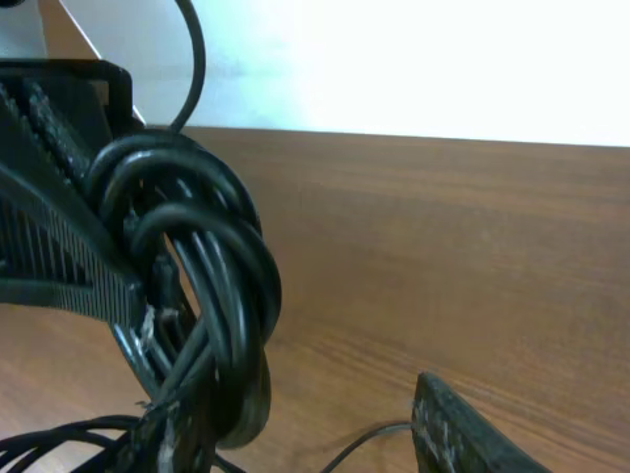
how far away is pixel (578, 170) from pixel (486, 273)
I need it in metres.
0.21 meters
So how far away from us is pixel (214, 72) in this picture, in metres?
0.85 meters
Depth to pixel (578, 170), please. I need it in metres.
0.57 meters
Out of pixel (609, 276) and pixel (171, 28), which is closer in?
pixel (609, 276)
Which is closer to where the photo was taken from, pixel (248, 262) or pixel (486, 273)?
pixel (248, 262)
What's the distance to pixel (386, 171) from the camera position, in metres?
0.68 meters
